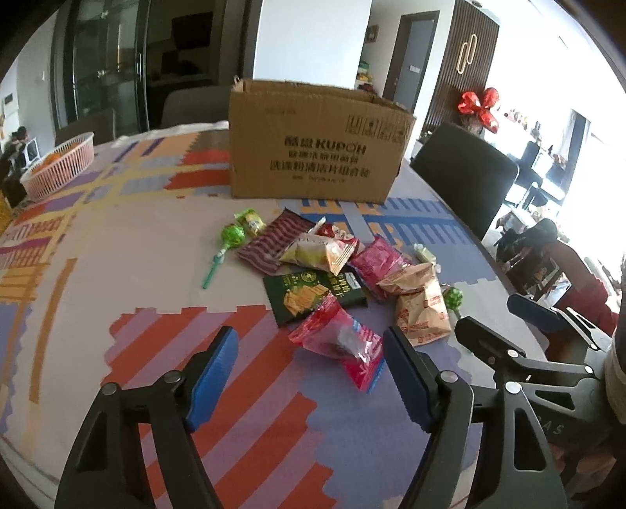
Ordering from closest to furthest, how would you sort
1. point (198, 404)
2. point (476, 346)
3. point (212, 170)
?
point (198, 404) → point (476, 346) → point (212, 170)

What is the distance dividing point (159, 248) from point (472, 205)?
0.806 m

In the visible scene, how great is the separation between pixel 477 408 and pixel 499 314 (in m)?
0.261

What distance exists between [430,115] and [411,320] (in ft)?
8.743

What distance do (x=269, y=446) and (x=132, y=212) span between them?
33.6 cm

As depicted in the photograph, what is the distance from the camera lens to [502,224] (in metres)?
1.567

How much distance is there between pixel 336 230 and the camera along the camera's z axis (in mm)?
263

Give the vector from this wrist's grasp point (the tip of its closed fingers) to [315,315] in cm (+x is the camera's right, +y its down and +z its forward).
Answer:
(0.4, 0.2, 4.8)

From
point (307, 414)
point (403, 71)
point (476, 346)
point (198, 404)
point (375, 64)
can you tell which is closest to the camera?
point (198, 404)

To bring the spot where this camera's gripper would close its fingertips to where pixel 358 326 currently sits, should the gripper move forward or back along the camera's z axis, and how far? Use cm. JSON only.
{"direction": "forward", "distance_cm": 4.6}

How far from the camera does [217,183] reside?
0.338 metres

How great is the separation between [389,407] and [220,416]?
0.423ft

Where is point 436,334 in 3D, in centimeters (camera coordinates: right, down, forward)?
(11.9, 6.4, 19.8)

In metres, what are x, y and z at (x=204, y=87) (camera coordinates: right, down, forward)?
(-0.359, -0.607, 0.593)

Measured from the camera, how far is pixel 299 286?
21.7 centimetres

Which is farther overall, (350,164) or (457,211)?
(457,211)

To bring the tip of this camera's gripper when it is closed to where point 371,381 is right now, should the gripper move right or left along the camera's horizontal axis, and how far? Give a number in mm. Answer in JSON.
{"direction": "right", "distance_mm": 45}

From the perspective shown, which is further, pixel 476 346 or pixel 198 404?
pixel 476 346

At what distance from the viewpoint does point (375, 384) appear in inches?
6.77

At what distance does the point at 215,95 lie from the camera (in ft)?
2.007

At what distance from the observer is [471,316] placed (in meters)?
0.231

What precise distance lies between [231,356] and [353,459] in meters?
0.120

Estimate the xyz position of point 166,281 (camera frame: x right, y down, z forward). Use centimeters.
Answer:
(-14.2, 1.5, 20.9)

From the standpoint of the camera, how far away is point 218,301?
20.5 centimetres

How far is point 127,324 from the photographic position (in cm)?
16.9

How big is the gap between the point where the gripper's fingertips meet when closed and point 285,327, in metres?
0.072

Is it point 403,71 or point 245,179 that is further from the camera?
point 403,71
